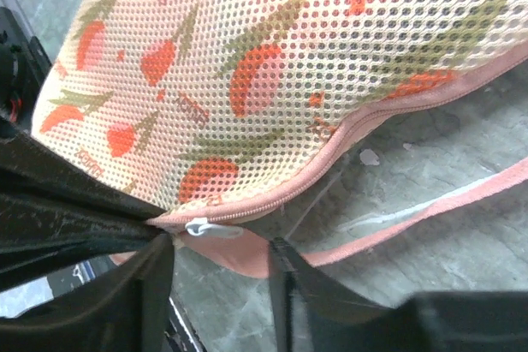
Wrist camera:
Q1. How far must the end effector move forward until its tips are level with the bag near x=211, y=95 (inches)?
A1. About 2.0 in along the axis.

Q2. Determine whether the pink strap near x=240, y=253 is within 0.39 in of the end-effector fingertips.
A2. No

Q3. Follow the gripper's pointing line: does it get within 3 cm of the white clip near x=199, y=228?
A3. Yes

